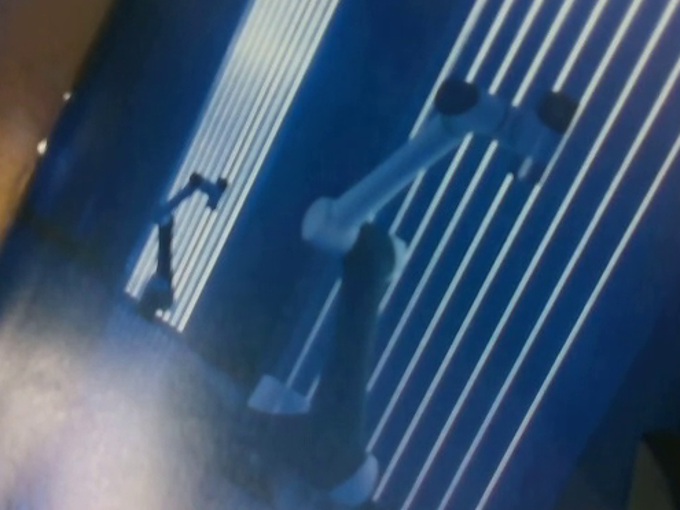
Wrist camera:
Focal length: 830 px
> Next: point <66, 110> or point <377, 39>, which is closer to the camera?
Point <377, 39>.
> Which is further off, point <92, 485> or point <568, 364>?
Point <92, 485>.
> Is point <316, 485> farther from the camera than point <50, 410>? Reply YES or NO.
NO.
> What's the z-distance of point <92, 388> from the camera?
Approximately 163mm.
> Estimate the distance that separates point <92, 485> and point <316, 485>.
Approximately 48mm.
